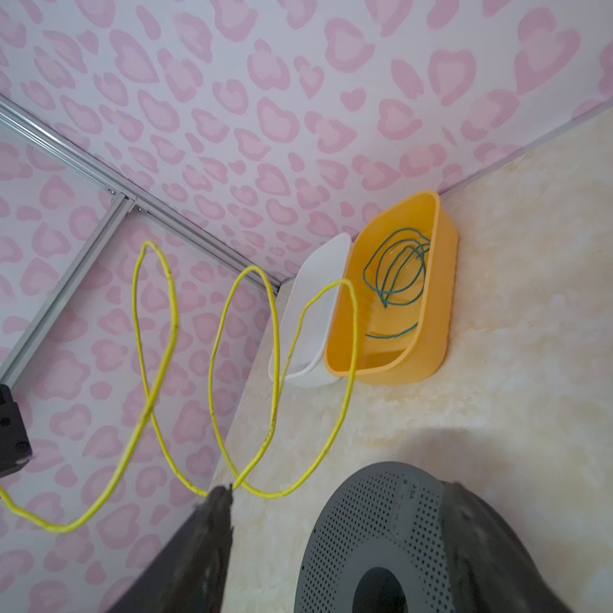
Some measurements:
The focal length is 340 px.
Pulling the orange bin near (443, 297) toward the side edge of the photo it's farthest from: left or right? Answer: Left.
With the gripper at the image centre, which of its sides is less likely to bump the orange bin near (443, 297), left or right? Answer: Left.
